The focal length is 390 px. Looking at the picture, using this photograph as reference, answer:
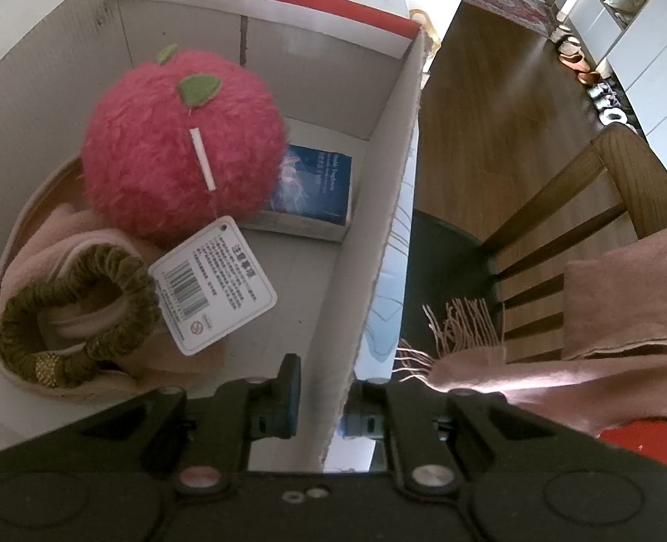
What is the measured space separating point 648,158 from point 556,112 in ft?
4.95

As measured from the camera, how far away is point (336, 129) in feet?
0.87

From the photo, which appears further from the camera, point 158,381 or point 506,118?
point 506,118

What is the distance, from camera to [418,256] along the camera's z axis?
0.59 metres

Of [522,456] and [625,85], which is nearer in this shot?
[522,456]

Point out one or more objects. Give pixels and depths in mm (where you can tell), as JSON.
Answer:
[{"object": "pink plush apple", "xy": [179, 148], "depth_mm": 132}, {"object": "olive ruffled handle", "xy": [78, 317], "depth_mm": 137}, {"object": "blue book", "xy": [314, 190], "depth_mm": 216}, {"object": "pink fringed scarf", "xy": [619, 333], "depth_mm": 339}, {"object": "wooden chair", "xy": [592, 216]}, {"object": "pink bag", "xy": [49, 257], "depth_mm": 134}]

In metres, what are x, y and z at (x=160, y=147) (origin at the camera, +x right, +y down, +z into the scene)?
(-0.063, -0.046, 0.130)

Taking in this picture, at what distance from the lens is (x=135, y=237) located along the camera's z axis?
0.15m

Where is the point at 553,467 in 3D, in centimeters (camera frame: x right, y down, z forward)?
(3.8, 3.3, 5.4)

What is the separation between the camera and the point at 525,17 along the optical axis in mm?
1884

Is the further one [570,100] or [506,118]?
[570,100]

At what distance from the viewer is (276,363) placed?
0.670 ft

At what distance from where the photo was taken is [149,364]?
150mm

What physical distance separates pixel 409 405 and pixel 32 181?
0.804 ft

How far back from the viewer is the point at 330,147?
0.26m

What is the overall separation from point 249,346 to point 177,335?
6.7 cm

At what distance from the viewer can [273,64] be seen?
225 millimetres

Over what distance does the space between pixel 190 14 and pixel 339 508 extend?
0.26 meters
